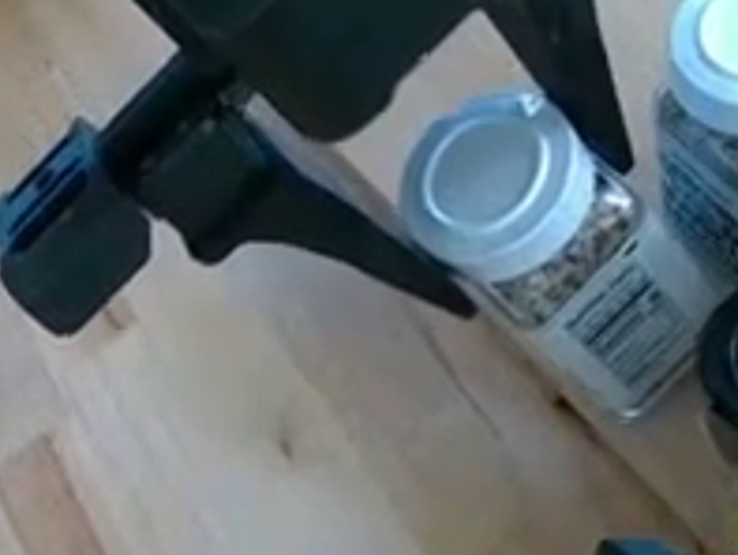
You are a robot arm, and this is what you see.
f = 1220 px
<question>whats closer to the camera pixel (88, 519) or the silver-lidded spice jar at pixel (522, 230)
Tell me briefly.</question>
<answer>Should be the silver-lidded spice jar at pixel (522, 230).</answer>
<question>Is pixel (410, 549) located more distant from the camera compared to pixel (533, 103)? True or false?</question>
<answer>true</answer>
<question>farther from camera: pixel (548, 151) or pixel (470, 436)? Tell me briefly.</question>
<answer>Looks like pixel (470, 436).</answer>
<question>distance from camera to pixel (533, 504) in inches? Answer in a sentence.</question>
<answer>That's 16.6 in.</answer>
<question>What's the straight distance from pixel (533, 103) over to pixel (410, 549) in inches? Answer in a sentence.</question>
<answer>I'd say 7.3 in.</answer>
